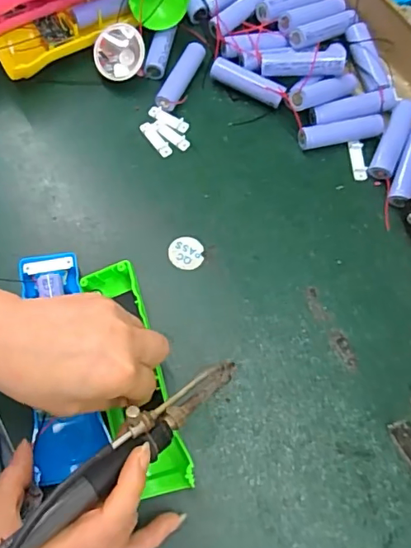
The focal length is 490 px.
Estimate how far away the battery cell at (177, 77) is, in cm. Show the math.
Endpoints: (200, 43), (162, 108)
Actual size ≈ 6.5 cm
Size in pixels = √((200 - 162)² + (108 - 43)²) = 75 px
Depth = focal length × actual size / size in pixels = 490 × 6.5 / 75 = 42.5 cm
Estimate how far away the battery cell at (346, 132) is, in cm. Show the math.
Endpoints: (298, 140), (385, 124)
Actual size ≈ 7.3 cm
Size in pixels = √((385 - 298)² + (140 - 124)²) = 88 px
Depth = focal length × actual size / size in pixels = 490 × 7.3 / 88 = 40.6 cm
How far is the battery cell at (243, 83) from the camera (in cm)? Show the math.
Endpoints: (211, 65), (282, 99)
Actual size ≈ 6.8 cm
Size in pixels = √((282 - 211)² + (99 - 65)²) = 79 px
Depth = focal length × actual size / size in pixels = 490 × 6.8 / 79 = 42.2 cm
